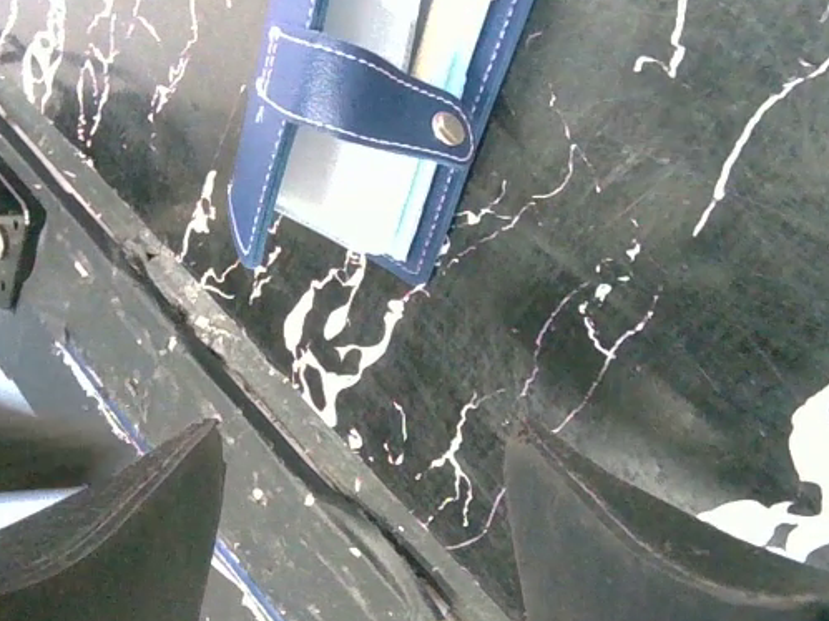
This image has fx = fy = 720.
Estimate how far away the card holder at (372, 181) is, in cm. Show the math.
Actual size ≈ 6.6 cm
Edge pixels: (256, 68), (488, 119)
Apparent size = sqrt((488 - 256)^2 + (119 - 68)^2) = 238 px
Depth = focal length * actual size / apparent size = 720 * 6.6 / 238 = 20.0 cm
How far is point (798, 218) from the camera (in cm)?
16.3
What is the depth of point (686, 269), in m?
0.180
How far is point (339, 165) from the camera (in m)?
0.224
